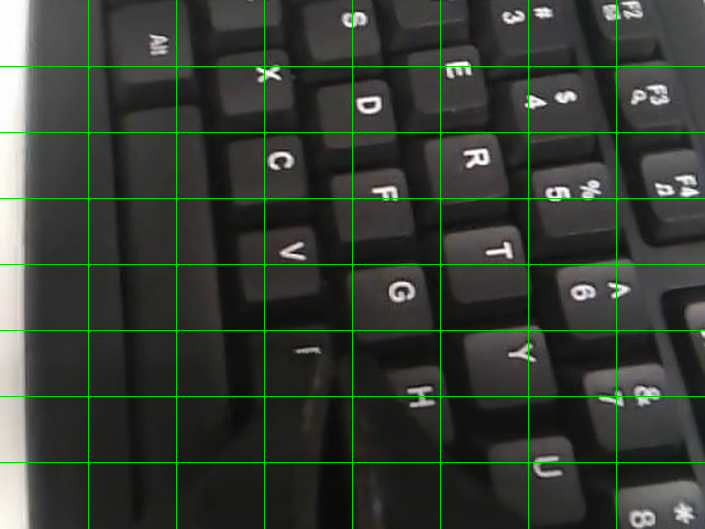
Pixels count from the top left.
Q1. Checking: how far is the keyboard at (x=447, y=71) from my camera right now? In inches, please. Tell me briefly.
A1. The camera is 5.9 inches from the keyboard at (x=447, y=71).

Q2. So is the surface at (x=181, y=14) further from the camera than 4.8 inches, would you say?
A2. yep

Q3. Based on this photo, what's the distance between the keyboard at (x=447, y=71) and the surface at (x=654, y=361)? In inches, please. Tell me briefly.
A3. Estimated: 2.6 inches.

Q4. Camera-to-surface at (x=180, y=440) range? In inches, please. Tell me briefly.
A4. Looks like 5.2 inches.

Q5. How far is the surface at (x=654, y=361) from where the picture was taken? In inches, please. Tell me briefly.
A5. Around 5.4 inches.

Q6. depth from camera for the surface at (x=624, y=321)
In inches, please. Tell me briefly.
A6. It's 5.4 inches away.

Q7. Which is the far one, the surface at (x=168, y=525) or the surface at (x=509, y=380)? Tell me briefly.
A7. The more distant is the surface at (x=509, y=380).

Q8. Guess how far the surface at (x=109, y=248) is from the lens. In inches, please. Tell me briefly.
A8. I'd estimate 5.6 inches.

